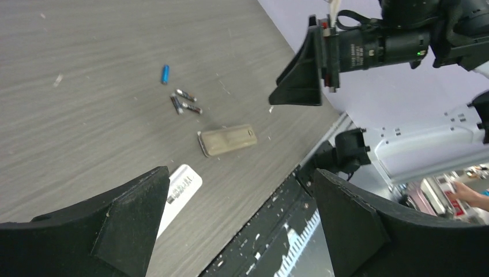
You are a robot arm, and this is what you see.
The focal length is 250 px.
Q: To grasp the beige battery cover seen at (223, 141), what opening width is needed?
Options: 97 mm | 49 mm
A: 49 mm
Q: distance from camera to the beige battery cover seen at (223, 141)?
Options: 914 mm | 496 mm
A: 496 mm
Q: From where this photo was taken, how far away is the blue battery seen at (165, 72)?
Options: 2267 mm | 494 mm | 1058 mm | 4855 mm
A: 494 mm
